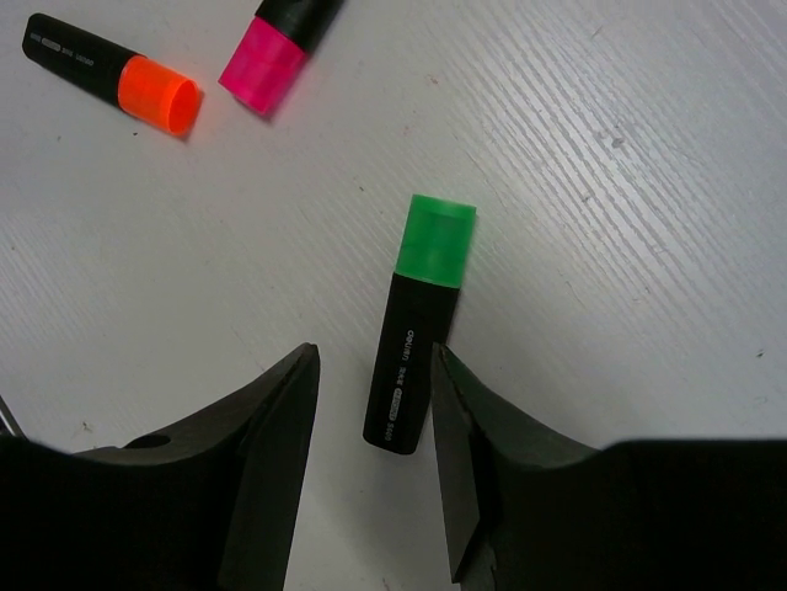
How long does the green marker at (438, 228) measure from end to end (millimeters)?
Best guess, 104mm.
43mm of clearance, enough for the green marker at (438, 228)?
Yes.
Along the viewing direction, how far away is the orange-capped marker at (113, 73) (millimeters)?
It's 222mm away.
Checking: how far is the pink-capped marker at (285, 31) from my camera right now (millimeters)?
198mm, roughly.
